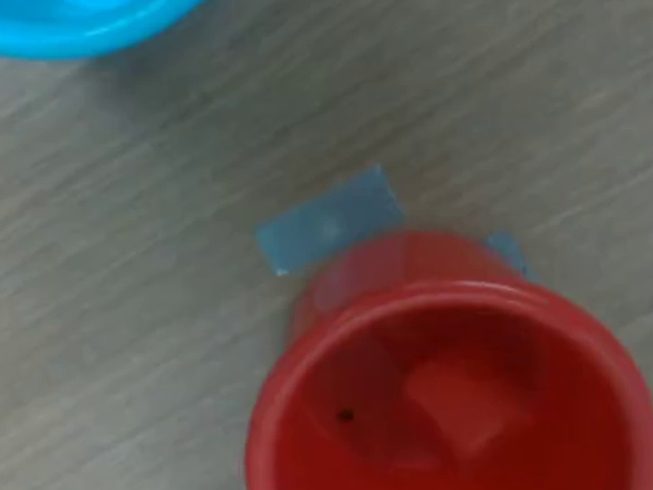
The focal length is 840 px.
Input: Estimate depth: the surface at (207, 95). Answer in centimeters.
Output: 24.3 cm
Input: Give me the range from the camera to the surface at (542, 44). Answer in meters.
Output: 0.241 m
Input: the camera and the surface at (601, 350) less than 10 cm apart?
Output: no
